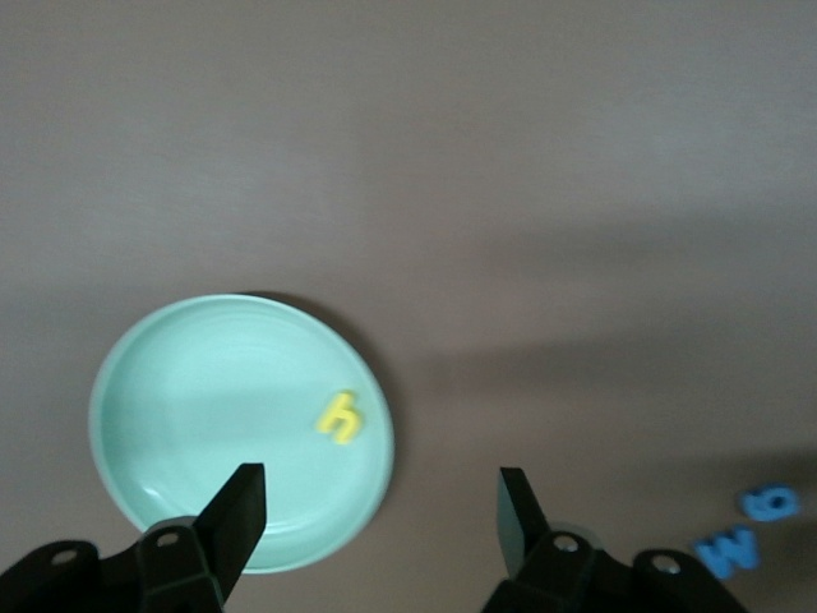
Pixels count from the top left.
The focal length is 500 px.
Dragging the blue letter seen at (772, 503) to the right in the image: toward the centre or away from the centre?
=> away from the centre
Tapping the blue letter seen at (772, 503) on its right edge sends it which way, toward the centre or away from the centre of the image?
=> toward the centre
